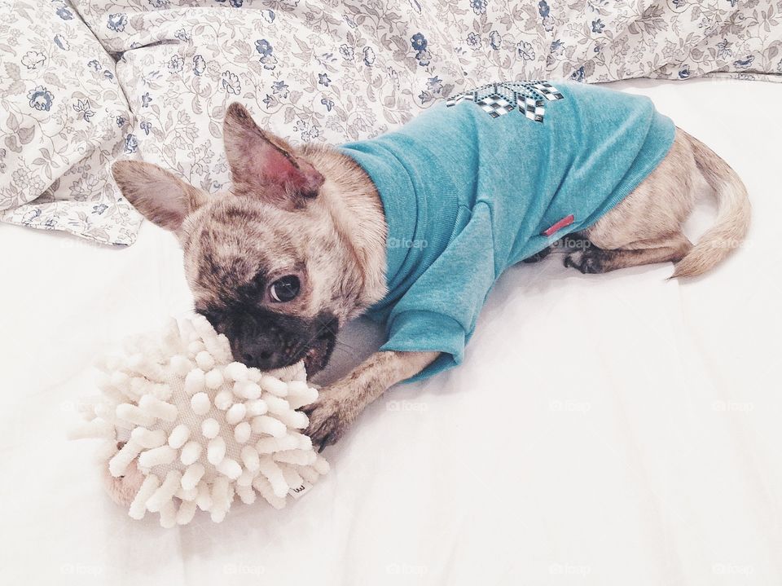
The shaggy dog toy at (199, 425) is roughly 12.2 cm across.
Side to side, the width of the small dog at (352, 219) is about 15.0 cm.
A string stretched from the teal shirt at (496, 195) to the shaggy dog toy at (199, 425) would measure 23.0 cm.
